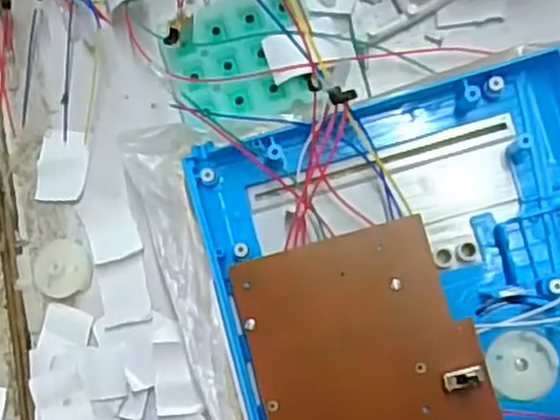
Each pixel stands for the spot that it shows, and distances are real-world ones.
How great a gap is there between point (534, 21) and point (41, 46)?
7.87 inches

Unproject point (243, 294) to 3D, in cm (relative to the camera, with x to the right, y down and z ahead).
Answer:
(-1.2, 2.9, 25.4)

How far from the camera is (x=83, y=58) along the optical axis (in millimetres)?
308

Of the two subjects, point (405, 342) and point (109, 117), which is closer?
point (405, 342)

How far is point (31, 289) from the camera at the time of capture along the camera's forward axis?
0.298 metres

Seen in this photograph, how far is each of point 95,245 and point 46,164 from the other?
0.130 feet

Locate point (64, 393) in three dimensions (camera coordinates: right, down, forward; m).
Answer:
(-0.084, 0.072, 0.287)

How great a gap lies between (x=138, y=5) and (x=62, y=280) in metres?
0.116

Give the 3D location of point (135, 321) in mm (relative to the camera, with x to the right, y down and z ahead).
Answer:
(-57, 44, 291)

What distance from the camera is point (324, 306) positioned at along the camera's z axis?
253 mm

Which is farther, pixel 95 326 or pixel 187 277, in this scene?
pixel 95 326

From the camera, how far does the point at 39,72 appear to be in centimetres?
30.9

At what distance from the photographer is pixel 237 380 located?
250mm

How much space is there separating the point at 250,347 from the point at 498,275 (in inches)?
3.45

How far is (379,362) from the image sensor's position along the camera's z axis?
248mm

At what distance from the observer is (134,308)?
293 mm

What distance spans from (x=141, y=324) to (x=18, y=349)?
50 millimetres

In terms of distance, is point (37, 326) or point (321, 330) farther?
point (37, 326)

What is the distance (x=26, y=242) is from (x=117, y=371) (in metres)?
0.066

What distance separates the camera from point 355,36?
0.299m

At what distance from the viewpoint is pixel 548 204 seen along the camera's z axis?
253 millimetres
